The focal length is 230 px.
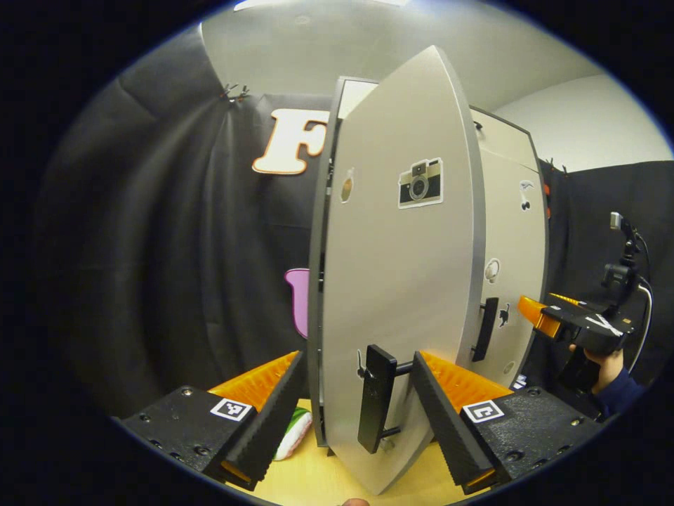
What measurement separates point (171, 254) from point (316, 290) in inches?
18.08

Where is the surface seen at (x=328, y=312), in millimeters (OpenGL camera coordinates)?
(-13, -97, -315)

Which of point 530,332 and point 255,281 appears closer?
point 530,332

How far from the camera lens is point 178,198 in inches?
19.82

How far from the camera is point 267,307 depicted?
70.0cm

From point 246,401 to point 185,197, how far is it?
2.192 ft

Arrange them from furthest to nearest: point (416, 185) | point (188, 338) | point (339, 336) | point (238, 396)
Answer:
point (188, 338) > point (339, 336) > point (416, 185) > point (238, 396)

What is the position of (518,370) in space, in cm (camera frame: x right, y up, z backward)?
(44.3, -34.0, -34.9)

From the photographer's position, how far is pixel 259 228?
684mm

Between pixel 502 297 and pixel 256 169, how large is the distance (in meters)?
0.788

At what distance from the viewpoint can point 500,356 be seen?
0.341 metres

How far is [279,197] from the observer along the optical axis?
26.79 inches

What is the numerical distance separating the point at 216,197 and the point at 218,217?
77 mm

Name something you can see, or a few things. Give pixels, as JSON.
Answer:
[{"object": "green-striped watermelon-slice toy", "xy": [293, 434]}, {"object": "light wooden floor board", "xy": [313, 478]}]

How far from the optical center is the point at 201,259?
632 mm

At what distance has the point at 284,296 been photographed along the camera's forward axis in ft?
2.305

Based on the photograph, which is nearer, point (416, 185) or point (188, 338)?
point (416, 185)

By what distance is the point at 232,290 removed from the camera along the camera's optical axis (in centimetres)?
68.4
